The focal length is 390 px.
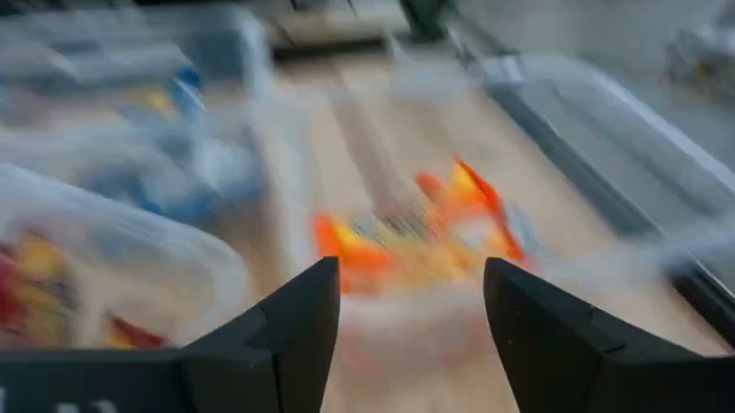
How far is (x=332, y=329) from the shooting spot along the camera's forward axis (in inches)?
3.73

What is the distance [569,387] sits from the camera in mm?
65

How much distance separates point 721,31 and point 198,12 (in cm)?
329.6

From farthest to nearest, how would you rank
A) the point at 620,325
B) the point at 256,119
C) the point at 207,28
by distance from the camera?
the point at 207,28 → the point at 256,119 → the point at 620,325

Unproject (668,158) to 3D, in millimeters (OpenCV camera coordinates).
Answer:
(197, -31, 244)

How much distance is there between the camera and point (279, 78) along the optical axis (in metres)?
0.57

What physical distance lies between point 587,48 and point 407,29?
8.131ft

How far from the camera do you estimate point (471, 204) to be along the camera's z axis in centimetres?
26.7

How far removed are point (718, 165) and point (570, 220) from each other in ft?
0.41

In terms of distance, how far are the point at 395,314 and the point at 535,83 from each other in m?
0.25

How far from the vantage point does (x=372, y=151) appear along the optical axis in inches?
17.39

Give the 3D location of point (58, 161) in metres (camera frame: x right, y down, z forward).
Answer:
(-0.199, -0.029, 0.249)

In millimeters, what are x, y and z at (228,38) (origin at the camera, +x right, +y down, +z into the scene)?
(-137, -165, 379)

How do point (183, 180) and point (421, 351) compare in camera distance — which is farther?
point (183, 180)

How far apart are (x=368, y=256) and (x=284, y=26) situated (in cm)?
53.8

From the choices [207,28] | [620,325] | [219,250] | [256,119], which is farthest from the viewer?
[207,28]

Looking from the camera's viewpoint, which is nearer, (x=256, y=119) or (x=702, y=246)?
(x=702, y=246)

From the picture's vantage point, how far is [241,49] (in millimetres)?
387

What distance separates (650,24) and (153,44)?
344.7 centimetres

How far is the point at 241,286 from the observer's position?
167 millimetres

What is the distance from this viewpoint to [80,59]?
14.23 inches

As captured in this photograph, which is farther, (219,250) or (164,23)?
(164,23)

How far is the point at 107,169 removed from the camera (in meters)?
0.27
